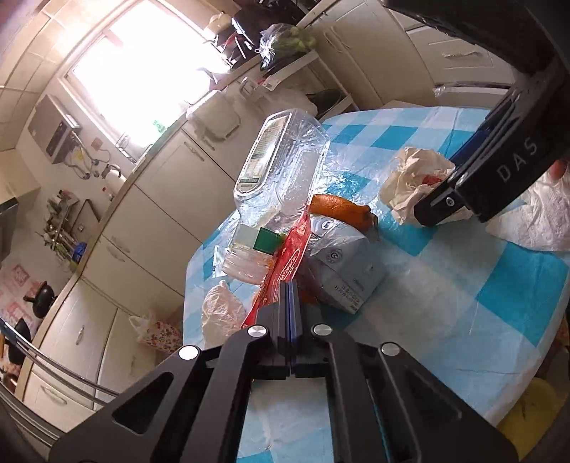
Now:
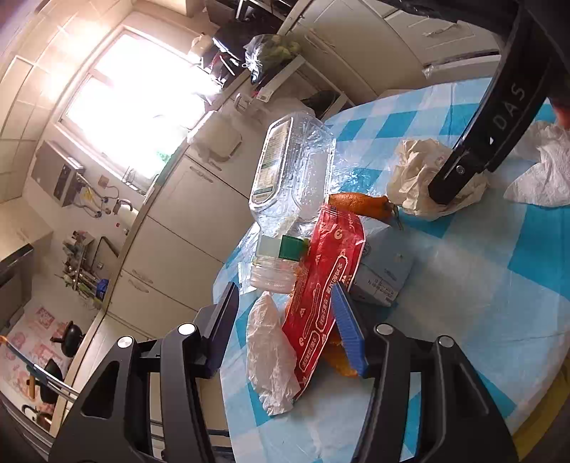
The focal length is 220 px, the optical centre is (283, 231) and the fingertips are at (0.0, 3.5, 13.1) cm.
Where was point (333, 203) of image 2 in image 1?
[315, 204]
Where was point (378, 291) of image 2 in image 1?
[344, 297]
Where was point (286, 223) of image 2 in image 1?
[266, 215]
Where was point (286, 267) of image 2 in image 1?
[259, 258]
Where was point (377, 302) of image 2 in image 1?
[342, 308]
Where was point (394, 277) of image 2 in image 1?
[362, 286]
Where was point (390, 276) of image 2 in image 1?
[358, 285]
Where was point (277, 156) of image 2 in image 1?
[268, 149]
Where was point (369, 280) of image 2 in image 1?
[336, 285]
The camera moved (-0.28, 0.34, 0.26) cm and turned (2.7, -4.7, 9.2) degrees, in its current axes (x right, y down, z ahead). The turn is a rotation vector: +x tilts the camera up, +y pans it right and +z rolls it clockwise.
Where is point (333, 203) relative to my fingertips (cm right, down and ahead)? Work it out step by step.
Match in image 1: (315, 204)
Lens distortion: small
Corrected for the turn = (315, 204) rotated by (-2.7, 4.7, -9.2) degrees = (329, 208)
Parallax in y = 208 − 203 = 5 px, too small to triangulate
Estimated depth ≈ 21.0 cm
Right of the camera = (x − centre x) × depth ÷ focal length = (333 − 283) × 21.0 ÷ 220 = 4.8 cm
Down from the camera = (y − centre y) × depth ÷ focal length = (203 − 231) × 21.0 ÷ 220 = -2.7 cm
From the fingertips = (right, down, depth) − fingertips = (4.8, -2.7, 21.0) − (0.0, 3.5, 13.1) = (4.8, -6.2, 7.9) cm
Is that point where the fingertips would close? no
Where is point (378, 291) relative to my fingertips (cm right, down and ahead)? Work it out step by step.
Match in image 1: (344, 297)
Lens distortion: small
Corrected for the turn = (344, 297) rotated by (-2.7, 4.7, -9.2) degrees = (376, 298)
Parallax in y = 298 − 291 = 7 px, too small to triangulate
Estimated depth ≈ 11.9 cm
Right of the camera ≈ 5.7 cm
Down from the camera ≈ 3.6 cm
From the fingertips = (right, down, depth) − fingertips = (5.7, 3.6, 11.9) − (0.0, 3.5, 13.1) = (5.7, 0.1, -1.2) cm
Is that point where the fingertips would close? no
